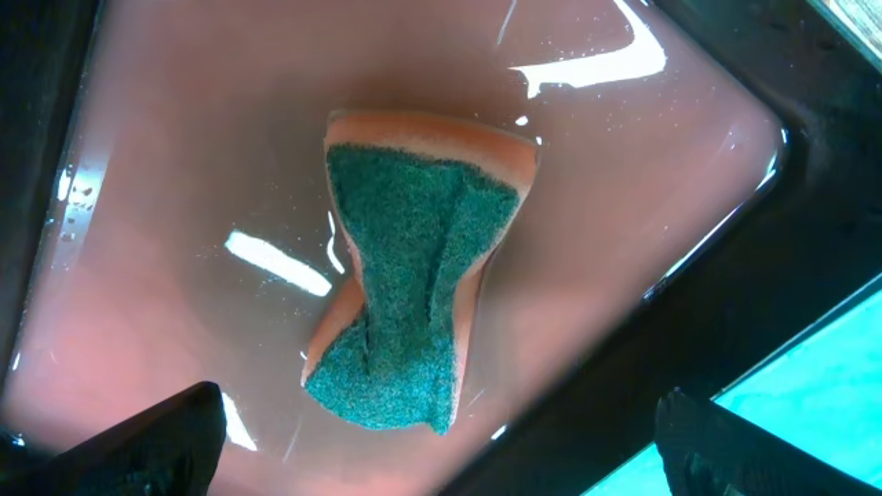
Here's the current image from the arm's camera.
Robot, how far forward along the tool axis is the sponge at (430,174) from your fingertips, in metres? 0.03 metres
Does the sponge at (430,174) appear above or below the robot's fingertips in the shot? Above
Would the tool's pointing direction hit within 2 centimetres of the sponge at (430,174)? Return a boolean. False
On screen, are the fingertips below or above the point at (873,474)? Above
